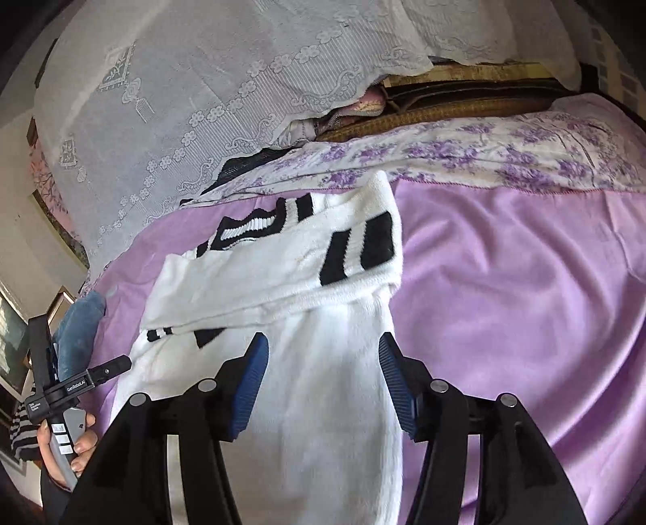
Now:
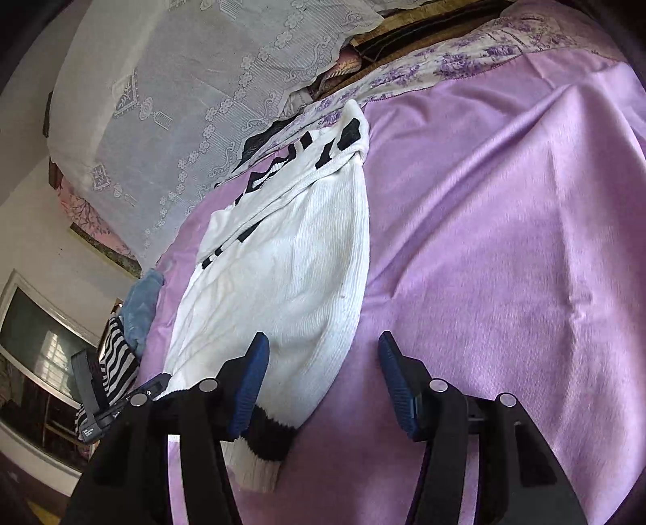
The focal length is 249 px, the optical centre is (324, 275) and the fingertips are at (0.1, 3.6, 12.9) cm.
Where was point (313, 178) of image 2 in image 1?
[315, 302]
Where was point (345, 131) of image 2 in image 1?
[371, 232]
